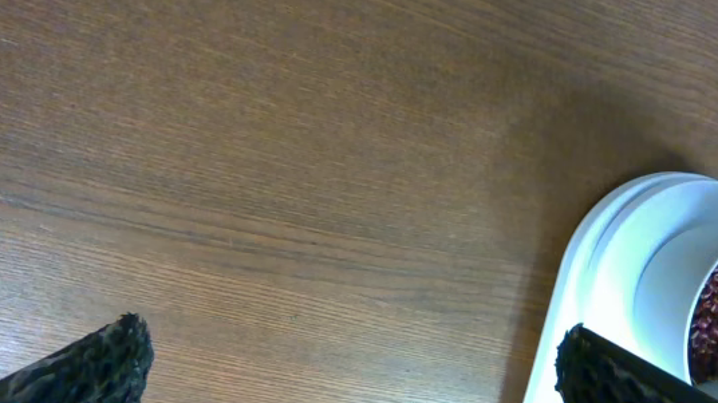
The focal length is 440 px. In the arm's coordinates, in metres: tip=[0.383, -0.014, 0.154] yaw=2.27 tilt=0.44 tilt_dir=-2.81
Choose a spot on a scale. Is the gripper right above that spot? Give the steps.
Scale: at (663, 204)
Going straight down, the gripper lands at: (313, 238)
Error right in the image: about 0.201 m
Error up in the image: about 0.023 m
Image right, in the arm's axes = (cos(yaw), sin(yaw)) = (cos(2.27), sin(2.27)) = (-0.644, 0.765)
Image up, in the arm's axes = (-sin(yaw), cos(yaw)) = (-0.765, -0.644)
Move = error right * image right + error up * image up = 0.201 * (-0.644, 0.765) + 0.023 * (-0.765, -0.644) = (-0.147, 0.139) m
New position = tip + move = (0.383, -0.014) + (-0.147, 0.139) = (0.236, 0.125) m
Distance to move = sqrt((-0.147)^2 + 0.139^2) = 0.202 m
Lined up (within 0.02 m)? 0.202 >= 0.02, so no
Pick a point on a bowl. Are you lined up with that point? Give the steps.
Bowl: at (681, 265)
Going straight down, the gripper lands at: (313, 238)
Error right in the image: about 0.191 m
Error up in the image: about -0.008 m
Image right, in the arm's axes = (cos(yaw), sin(yaw)) = (cos(2.27), sin(2.27)) = (-0.644, 0.765)
Image up, in the arm's axes = (-sin(yaw), cos(yaw)) = (-0.765, -0.644)
Move = error right * image right + error up * image up = 0.191 * (-0.644, 0.765) + (-0.008) * (-0.765, -0.644) = (-0.117, 0.151) m
New position = tip + move = (0.383, -0.014) + (-0.117, 0.151) = (0.266, 0.137) m
Distance to move = sqrt((-0.117)^2 + 0.151^2) = 0.191 m
Lined up (within 0.02 m)? 0.191 >= 0.02, so no
